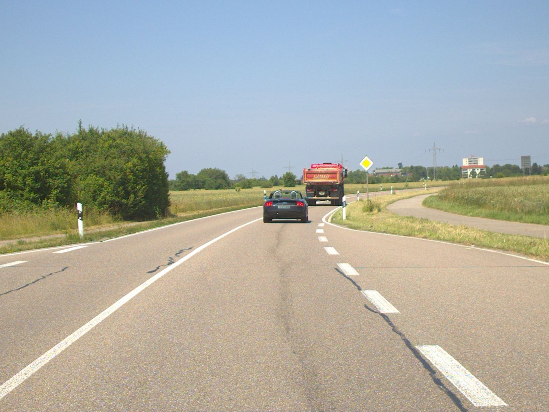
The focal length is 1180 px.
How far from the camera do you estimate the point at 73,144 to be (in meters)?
71.9

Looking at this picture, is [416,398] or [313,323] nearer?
[416,398]

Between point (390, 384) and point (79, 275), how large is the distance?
11079 millimetres

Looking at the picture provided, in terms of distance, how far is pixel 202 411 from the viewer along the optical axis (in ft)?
26.4

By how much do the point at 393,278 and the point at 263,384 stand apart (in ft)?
34.9

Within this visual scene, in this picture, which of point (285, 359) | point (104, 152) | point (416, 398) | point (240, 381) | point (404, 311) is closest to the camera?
point (416, 398)

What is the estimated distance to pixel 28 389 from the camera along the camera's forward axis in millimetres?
8760

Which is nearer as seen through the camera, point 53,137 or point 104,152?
point 53,137

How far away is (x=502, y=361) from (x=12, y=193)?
2099 inches

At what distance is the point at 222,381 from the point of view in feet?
30.1

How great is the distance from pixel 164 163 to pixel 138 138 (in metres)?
2.57

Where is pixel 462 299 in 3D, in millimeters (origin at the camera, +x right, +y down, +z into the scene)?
(2528, 1255, 15862)

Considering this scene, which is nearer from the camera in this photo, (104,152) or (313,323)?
(313,323)

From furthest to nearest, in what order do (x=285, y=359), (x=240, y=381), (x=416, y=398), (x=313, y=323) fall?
1. (x=313, y=323)
2. (x=285, y=359)
3. (x=240, y=381)
4. (x=416, y=398)

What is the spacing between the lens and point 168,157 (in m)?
75.9

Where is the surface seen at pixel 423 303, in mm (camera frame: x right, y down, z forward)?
(1955, 1266, 15392)

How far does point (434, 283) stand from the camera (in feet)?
60.5

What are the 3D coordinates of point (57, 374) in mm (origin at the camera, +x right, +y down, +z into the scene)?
(-1748, 1345, 9464)

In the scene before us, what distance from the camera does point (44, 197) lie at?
6229 centimetres

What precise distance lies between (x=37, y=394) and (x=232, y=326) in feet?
14.6

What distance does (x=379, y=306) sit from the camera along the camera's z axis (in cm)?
1513

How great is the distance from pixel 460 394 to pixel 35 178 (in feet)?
183

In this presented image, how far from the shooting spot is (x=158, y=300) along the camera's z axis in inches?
608
